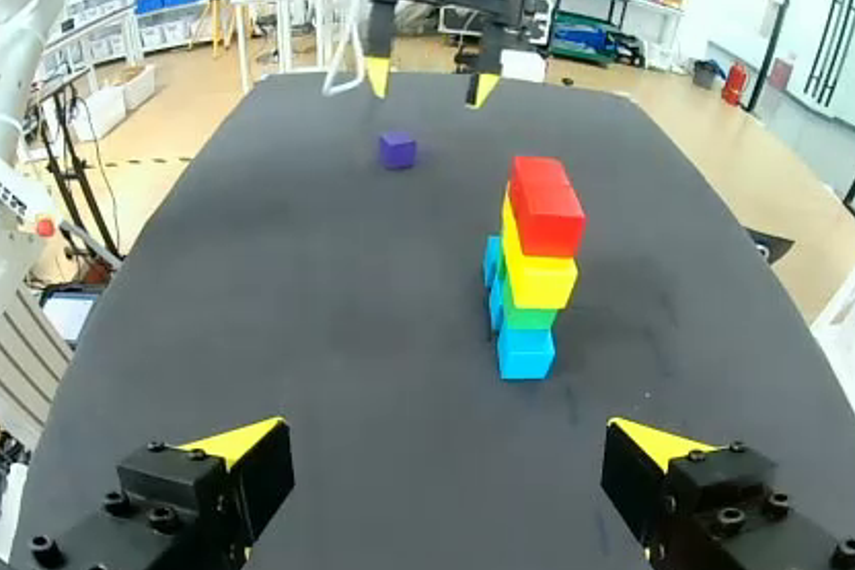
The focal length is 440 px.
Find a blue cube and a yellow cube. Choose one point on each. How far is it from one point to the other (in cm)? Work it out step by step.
Blue cube: pixel (525, 350), depth ≈ 26.9 cm
Yellow cube: pixel (543, 282), depth ≈ 24.0 cm
Difference in the image plane ≈ 4.4 cm
Depth difference = 26.9 − 24.0 = 2.9 cm
Distance = √(difference in the image plane² + depth difference²) = √(4.4² + 2.9²) = 5.3 cm
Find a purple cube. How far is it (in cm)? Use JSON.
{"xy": [397, 145], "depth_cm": 44.2}
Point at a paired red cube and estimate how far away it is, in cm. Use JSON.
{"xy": [543, 200], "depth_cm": 23.3}
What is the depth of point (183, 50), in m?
3.25
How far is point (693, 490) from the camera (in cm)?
6.1
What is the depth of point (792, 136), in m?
3.24
